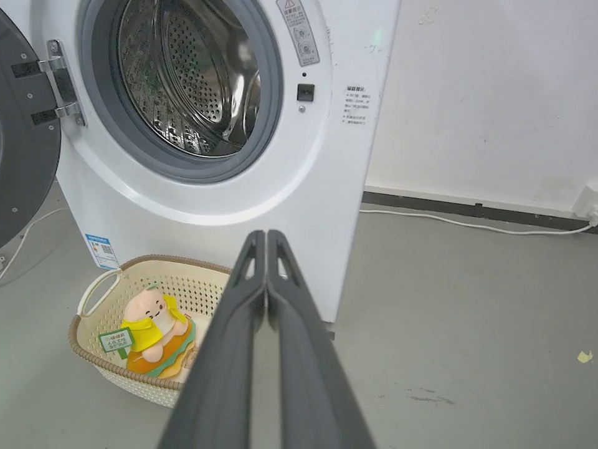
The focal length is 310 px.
The additional distance from the camera to pixel 372,194, beyond pixel 378,382, is 46.6 cm.
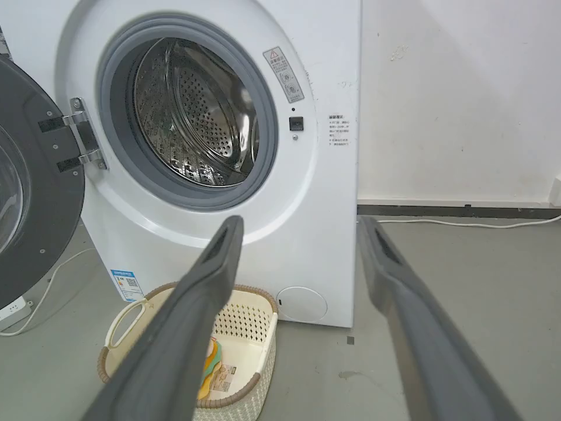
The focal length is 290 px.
The additional distance from the camera to pixel 558,241, beyond pixel 288,203, is 30.3 cm.
